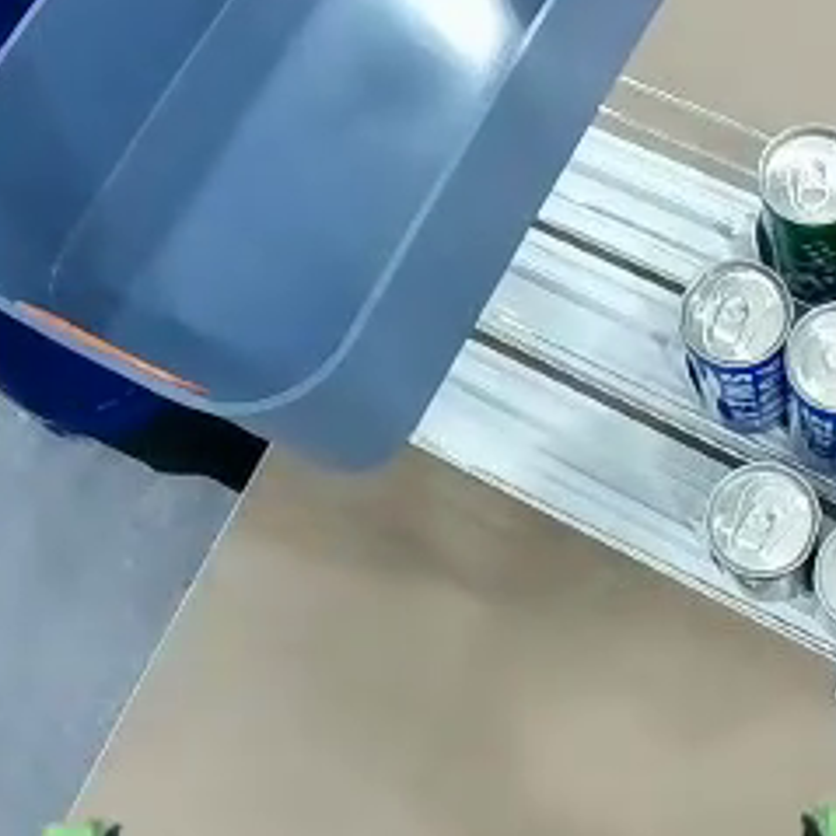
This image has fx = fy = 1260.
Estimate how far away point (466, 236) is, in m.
0.430
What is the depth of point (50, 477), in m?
1.839
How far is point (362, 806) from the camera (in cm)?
69.6
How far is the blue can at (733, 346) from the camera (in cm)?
56.6
